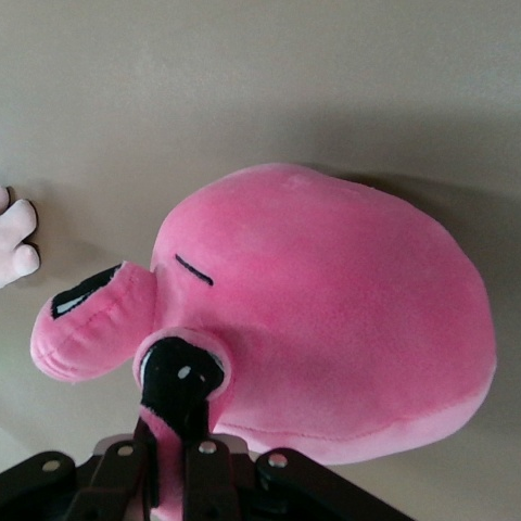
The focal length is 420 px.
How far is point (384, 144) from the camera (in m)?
0.26
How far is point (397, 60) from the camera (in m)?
0.24
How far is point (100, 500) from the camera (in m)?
0.09
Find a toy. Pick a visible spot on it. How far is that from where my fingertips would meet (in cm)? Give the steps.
Where the fingertips would meet: pixel (176, 415), depth ≈ 16.4 cm
Toy: pixel (335, 306), depth ≈ 16.2 cm
Ahead = object depth − fingertip depth = 16.2 − 16.4 = -0.2 cm
Right of the fingertips ≈ 6.1 cm
Down from the fingertips ≈ -4.3 cm
Straight-line distance = √(ahead² + right² + down²) = √((-0.2)² + 6.1² + (-4.3)²) = 7.5 cm
